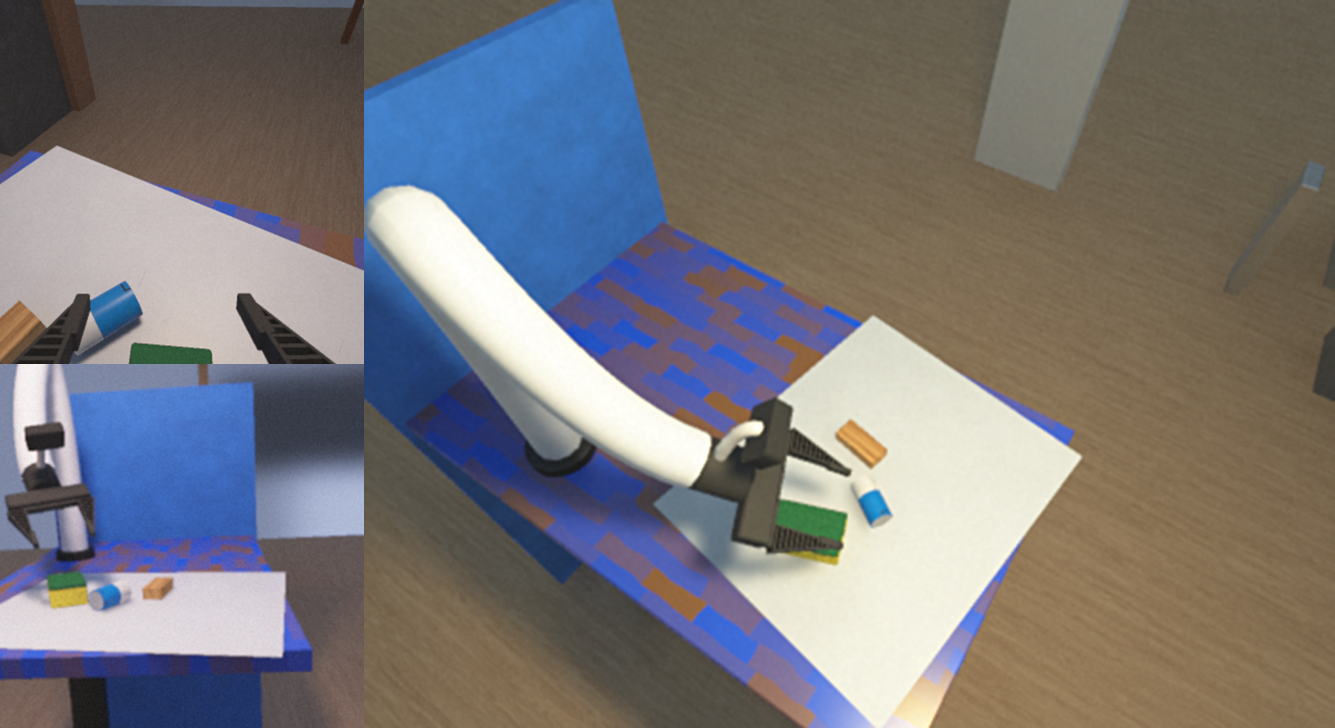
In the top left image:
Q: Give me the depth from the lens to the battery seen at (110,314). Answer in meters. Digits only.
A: 0.21
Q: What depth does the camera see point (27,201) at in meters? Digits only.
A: 0.35
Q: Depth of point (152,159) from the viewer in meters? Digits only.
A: 1.56
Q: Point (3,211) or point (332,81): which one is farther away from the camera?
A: point (332,81)
